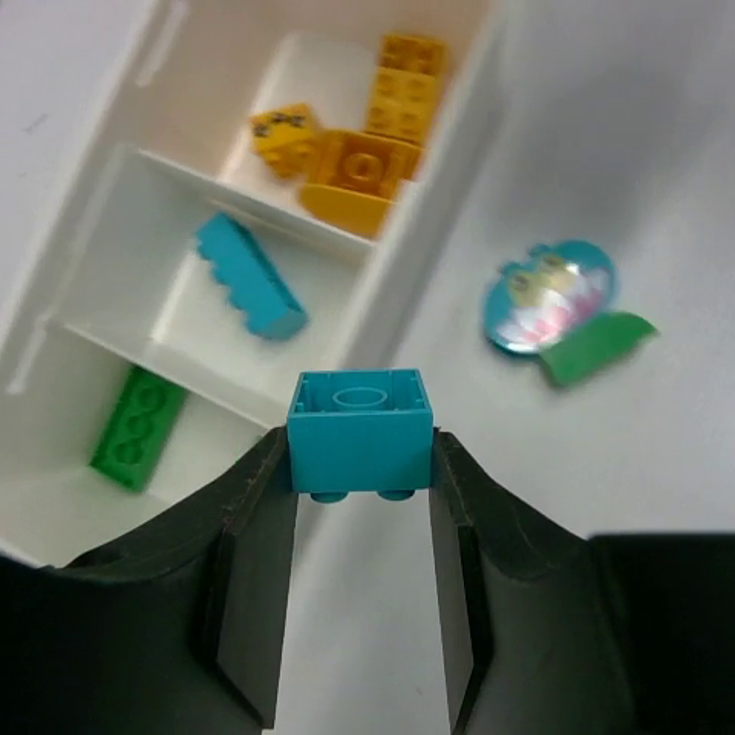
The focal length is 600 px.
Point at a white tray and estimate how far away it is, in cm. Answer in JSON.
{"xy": [118, 294], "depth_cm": 30.0}
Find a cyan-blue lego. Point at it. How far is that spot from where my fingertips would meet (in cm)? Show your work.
Where the fingertips would meet: at (364, 443), depth ≈ 14.9 cm
Cyan-blue lego: at (244, 268), depth ≈ 29.1 cm
Forward = object depth − fingertip depth = 29.1 − 14.9 = 14.2 cm
Right of the fingertips ≈ -6.5 cm
Down from the fingertips ≈ -6.7 cm
Distance = √(forward² + right² + down²) = √(14.2² + (-6.5)² + (-6.7)²) = 17.0 cm
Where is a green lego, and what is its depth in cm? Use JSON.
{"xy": [149, 405], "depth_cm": 32.1}
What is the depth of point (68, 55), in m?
0.361
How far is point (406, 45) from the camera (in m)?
0.294
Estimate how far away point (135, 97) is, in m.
0.257
